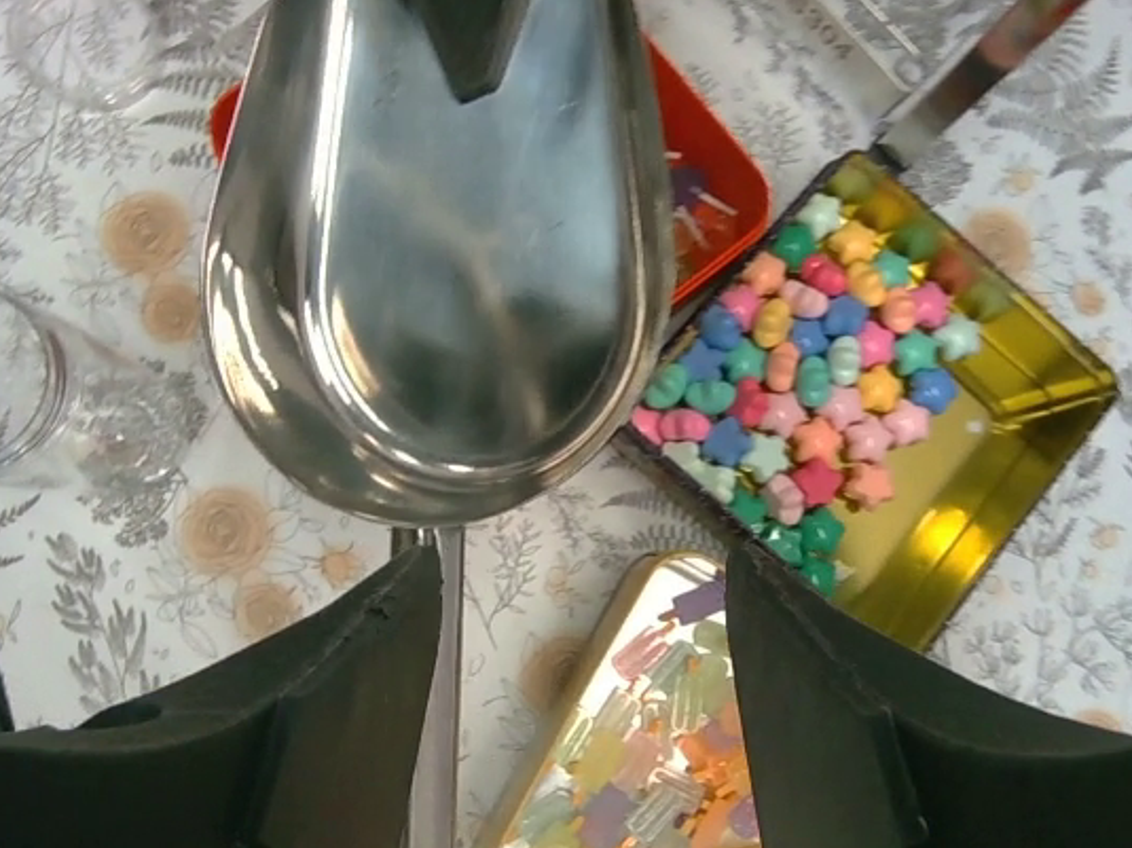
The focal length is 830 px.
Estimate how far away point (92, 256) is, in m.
0.385
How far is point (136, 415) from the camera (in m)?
0.352
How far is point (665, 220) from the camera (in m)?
0.199
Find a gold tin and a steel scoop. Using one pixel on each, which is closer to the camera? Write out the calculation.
Gold tin: at (1039, 390), depth: about 40.9 cm
Steel scoop: at (443, 278), depth: about 21.1 cm
Depths: 21.1 < 40.9
Closer to the camera: steel scoop
